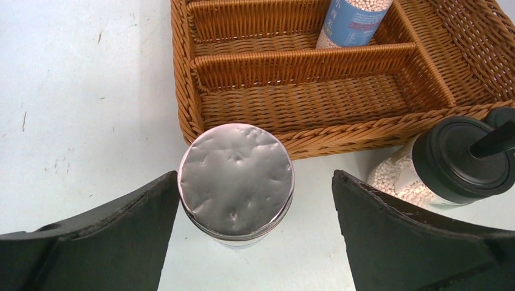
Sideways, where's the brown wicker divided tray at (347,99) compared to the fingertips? Right by 0.112 m
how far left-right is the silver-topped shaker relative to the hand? Left by 0.009 m
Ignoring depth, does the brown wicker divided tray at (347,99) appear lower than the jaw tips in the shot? No
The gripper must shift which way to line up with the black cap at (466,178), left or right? Right
